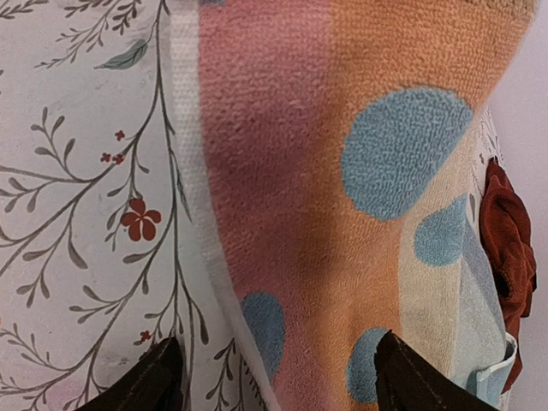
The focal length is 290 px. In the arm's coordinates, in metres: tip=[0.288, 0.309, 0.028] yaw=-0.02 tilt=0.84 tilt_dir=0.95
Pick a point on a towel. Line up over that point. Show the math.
Towel: pixel (505, 223)
Spot straight below the gripper: (257, 343)
Offset right in the picture ≈ 0.304 m
Offset up in the picture ≈ 0.059 m
Picture right, in the arm's axes = (cos(yaw), sin(yaw)) = (cos(-0.02), sin(-0.02)) = (1.000, -0.020)
Picture up, in the arm's axes = (-sin(yaw), cos(yaw)) = (0.020, 1.000)
Move = offset right × picture right + offset up × picture up = 0.304 × (1.000, -0.020) + 0.059 × (0.020, 1.000) = (0.305, 0.053) m
Target = tip + move = (0.288, 0.309) + (0.305, 0.053) = (0.593, 0.362) m
Length of the move = √(0.305² + 0.053²) = 0.310 m
Lined up before moving (within 0.02 m)? 0.310 ≥ 0.02, so no
